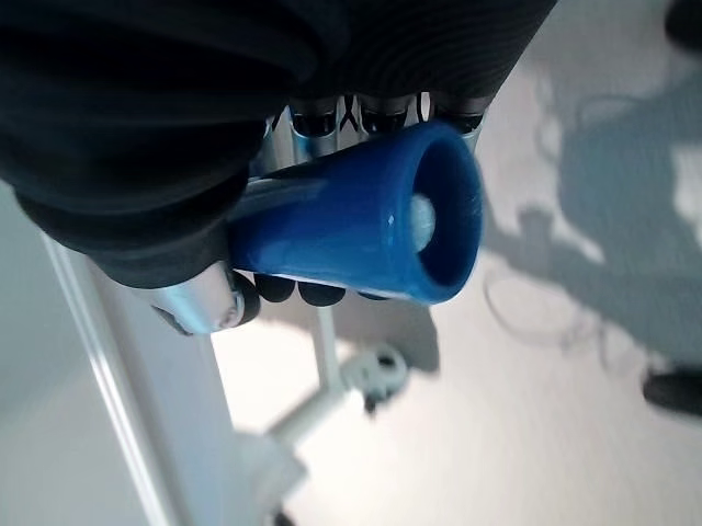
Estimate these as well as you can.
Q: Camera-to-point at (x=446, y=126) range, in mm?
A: 65 mm
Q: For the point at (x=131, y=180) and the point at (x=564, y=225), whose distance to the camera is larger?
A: The point at (x=564, y=225)
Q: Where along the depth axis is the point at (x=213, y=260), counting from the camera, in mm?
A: 77 mm
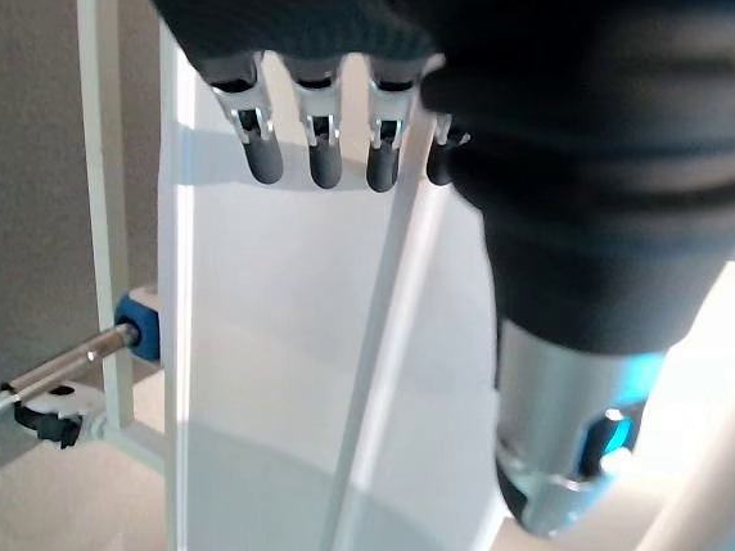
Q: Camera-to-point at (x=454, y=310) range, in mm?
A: 186 mm
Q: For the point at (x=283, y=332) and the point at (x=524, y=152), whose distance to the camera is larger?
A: The point at (x=283, y=332)
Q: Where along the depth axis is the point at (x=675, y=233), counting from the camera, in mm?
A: 48 mm
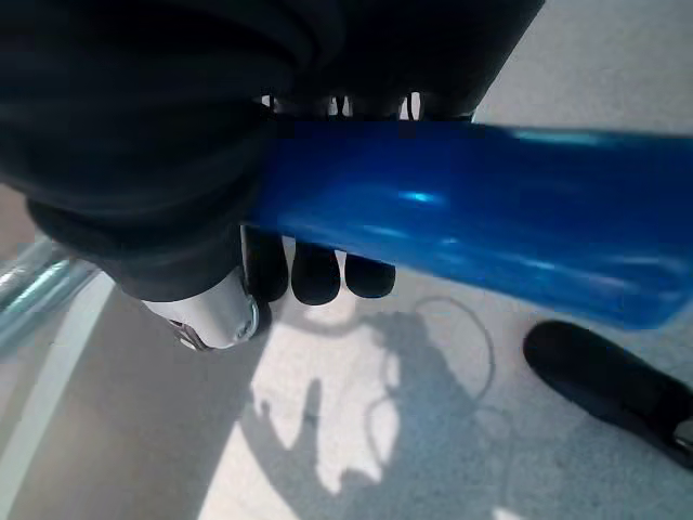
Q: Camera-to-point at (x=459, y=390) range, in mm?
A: 435 mm
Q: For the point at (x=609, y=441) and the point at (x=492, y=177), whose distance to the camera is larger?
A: The point at (x=609, y=441)
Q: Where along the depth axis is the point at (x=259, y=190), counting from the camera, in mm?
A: 80 mm
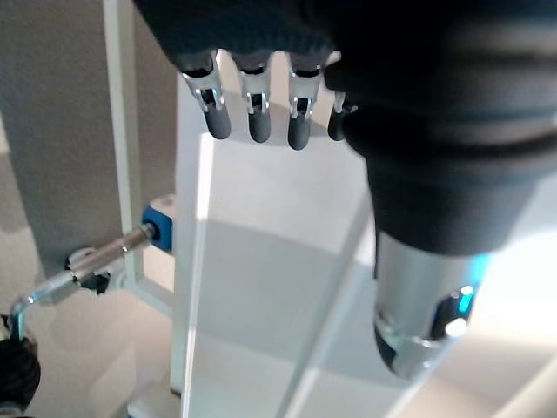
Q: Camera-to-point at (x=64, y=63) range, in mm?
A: 387 mm
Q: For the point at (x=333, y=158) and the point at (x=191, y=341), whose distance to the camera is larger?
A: The point at (x=191, y=341)
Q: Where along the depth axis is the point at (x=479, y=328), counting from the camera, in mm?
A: 162 mm
